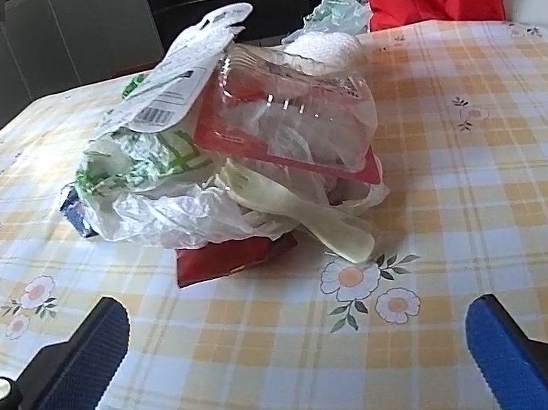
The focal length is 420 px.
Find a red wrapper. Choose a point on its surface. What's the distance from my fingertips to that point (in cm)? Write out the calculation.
Where the fingertips would meet: pixel (302, 300), depth ≈ 12.9 cm
Red wrapper: pixel (229, 260), depth ≈ 26.2 cm
Ahead = object depth - fingertip depth = 26.2 - 12.9 = 13.3 cm
Right of the fingertips ≈ -4.5 cm
Down from the fingertips ≈ 1.1 cm
Distance = √(ahead² + right² + down²) = √(13.3² + (-4.5)² + 1.1²) = 14.1 cm
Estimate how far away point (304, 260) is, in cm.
29.1
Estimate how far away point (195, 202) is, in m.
0.24
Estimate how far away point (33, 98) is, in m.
1.57
